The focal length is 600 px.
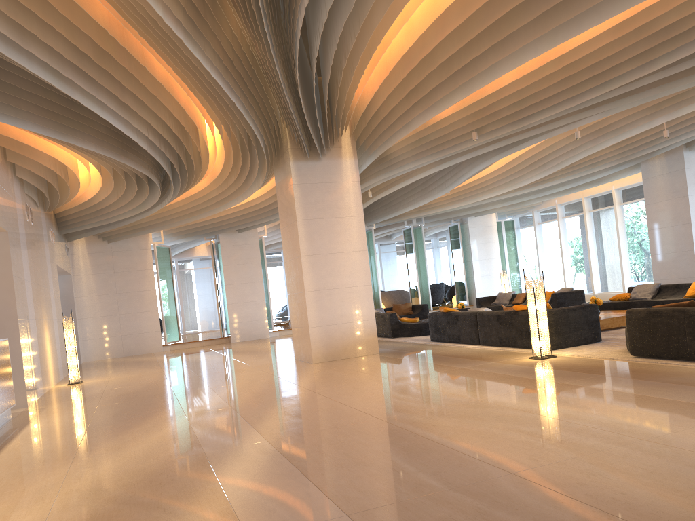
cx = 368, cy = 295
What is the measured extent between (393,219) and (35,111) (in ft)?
48.8

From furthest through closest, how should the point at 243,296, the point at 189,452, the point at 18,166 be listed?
the point at 243,296 > the point at 18,166 > the point at 189,452

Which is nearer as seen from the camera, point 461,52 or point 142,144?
point 461,52

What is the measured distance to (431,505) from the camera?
10.1 feet

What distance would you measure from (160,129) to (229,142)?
10.5 ft

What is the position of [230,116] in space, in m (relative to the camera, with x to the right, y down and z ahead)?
(-1.85, -2.39, 8.05)

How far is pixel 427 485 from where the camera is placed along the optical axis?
3.38 meters

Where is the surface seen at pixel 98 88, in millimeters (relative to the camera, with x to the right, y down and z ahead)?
(-3000, -2296, 6682)

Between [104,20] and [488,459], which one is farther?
[104,20]

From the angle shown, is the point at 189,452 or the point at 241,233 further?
the point at 241,233

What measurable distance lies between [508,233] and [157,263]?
13195 millimetres

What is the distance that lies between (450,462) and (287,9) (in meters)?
4.29

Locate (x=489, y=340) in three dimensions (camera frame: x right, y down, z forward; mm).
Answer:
(1983, 751, 9892)

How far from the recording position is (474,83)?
25.0 feet

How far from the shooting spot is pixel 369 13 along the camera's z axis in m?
6.39

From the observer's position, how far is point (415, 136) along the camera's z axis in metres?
11.2

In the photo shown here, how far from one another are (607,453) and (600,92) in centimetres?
637

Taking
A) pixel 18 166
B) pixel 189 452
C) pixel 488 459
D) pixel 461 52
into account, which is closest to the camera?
pixel 488 459

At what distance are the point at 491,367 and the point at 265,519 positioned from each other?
16.3ft

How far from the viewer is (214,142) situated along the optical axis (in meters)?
11.5

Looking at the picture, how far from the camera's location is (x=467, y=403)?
18.2 feet

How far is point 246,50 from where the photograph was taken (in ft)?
22.0

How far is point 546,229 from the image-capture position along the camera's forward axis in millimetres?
22625
